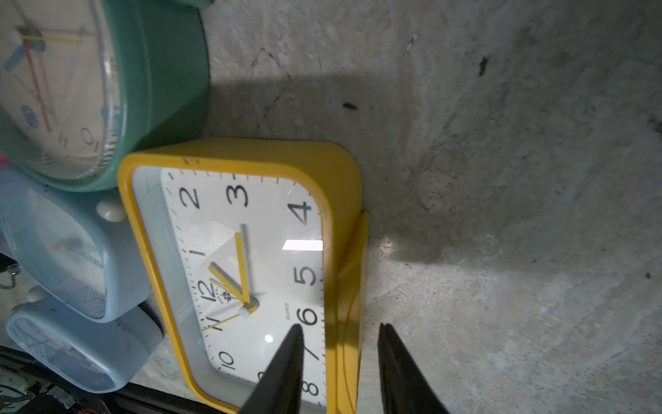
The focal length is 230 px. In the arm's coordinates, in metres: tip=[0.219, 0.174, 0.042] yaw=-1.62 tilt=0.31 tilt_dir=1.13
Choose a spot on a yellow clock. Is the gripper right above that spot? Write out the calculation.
Yellow clock: at (249, 222)
Where the gripper would land: (338, 337)
Offset right in the picture ≈ -0.034 m
Offset up in the picture ≈ 0.044 m
Picture right, in the arm's axes = (cos(yaw), sin(yaw)) = (cos(-1.62), sin(-1.62)) = (-0.049, -0.999)
Picture up, in the arm's axes = (-sin(yaw), cos(yaw)) = (0.999, -0.049)
Move = offset right · picture right + offset up · picture up = -0.034 · (-0.049, -0.999) + 0.044 · (0.999, -0.049) = (0.046, 0.032) m
New position = tip + move = (0.219, 0.174) + (0.046, 0.032) = (0.265, 0.206) m
Distance to move = √(0.046² + 0.032²) = 0.056 m
Lined up (within 0.02 m)? 0.056 ≥ 0.02, so no
